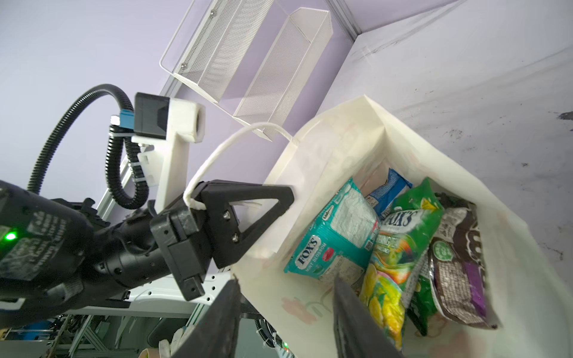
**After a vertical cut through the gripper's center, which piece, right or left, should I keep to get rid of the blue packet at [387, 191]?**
left

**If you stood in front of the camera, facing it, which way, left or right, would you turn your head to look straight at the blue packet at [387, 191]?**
left

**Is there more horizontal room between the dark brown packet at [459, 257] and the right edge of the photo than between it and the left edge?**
no

